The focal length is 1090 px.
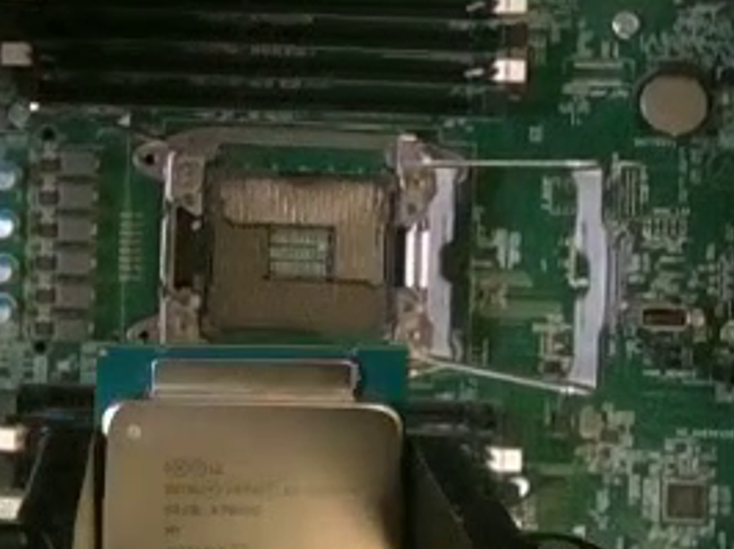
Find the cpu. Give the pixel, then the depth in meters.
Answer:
[249, 542], 0.139 meters

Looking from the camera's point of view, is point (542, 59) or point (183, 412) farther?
point (542, 59)

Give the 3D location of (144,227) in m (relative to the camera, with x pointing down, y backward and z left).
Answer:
(-0.014, -0.335, 0.069)

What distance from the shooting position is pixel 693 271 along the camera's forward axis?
362 millimetres

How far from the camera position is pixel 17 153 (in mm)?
327

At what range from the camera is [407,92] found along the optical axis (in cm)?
34.1

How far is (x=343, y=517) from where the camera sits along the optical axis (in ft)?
0.463

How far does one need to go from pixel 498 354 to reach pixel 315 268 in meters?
0.062

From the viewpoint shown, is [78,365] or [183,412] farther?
[78,365]

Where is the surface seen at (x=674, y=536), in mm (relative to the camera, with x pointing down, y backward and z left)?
(80, -368, -93)

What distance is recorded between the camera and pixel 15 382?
0.333 m

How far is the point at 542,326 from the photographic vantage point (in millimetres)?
357

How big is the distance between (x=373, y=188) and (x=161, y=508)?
21.4cm

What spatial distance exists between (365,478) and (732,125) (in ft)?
0.841

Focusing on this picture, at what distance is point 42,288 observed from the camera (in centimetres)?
33.1

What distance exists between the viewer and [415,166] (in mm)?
342

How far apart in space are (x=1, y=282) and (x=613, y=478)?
20.0cm

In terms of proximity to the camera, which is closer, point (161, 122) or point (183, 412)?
point (183, 412)
